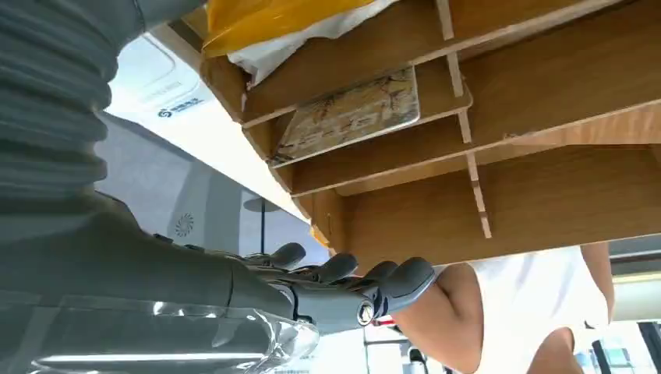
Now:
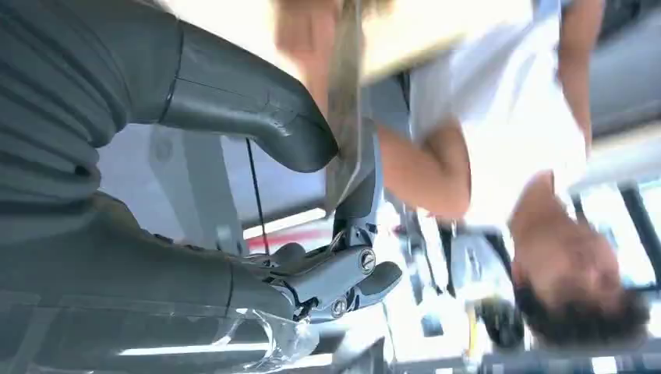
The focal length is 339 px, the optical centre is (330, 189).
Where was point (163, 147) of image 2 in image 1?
[184, 226]
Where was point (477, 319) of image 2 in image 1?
out of view
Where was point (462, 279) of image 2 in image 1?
out of view
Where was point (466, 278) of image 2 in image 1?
out of view
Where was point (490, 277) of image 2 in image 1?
out of view
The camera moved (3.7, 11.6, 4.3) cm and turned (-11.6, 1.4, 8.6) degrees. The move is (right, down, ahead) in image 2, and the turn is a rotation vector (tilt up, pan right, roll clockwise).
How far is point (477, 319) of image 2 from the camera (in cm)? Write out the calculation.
In image 1: out of view, so can't triangulate
Depth ≈ 179.2 cm
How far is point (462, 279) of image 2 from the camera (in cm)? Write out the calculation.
In image 1: out of view, so can't triangulate
Depth ≈ 176.5 cm
